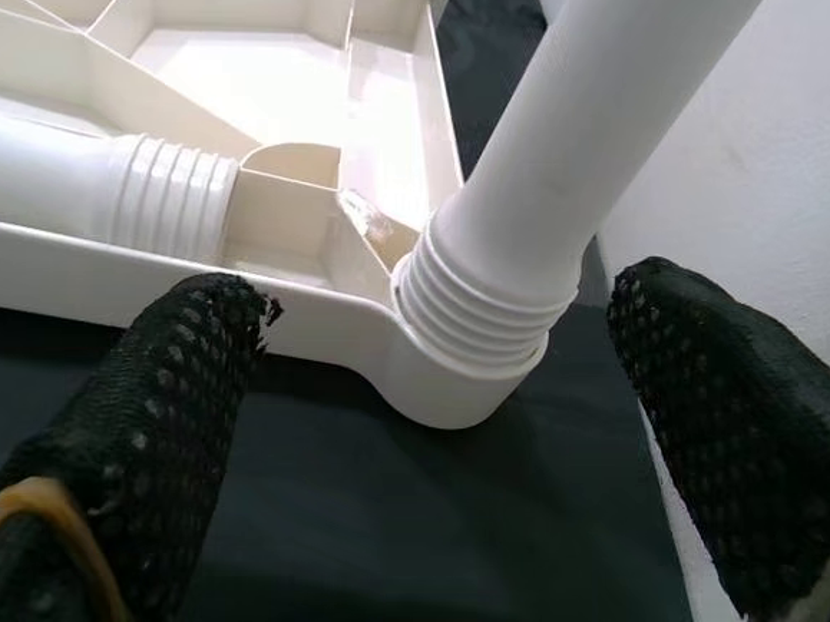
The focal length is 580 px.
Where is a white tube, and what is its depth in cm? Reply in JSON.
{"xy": [658, 5], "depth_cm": 10.7}
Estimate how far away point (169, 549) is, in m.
0.062
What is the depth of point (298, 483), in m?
0.160
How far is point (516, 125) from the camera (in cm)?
13.5
